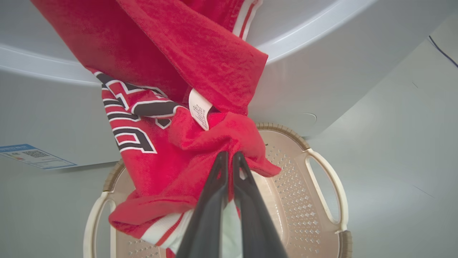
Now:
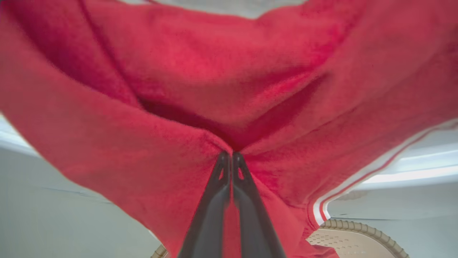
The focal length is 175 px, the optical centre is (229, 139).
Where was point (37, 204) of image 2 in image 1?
out of view
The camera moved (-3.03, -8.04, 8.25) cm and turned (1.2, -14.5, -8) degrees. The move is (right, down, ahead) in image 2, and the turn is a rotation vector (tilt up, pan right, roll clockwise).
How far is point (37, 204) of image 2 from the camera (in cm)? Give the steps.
In image 1: out of view, so can't triangulate
Estimated depth: about 31.0 cm
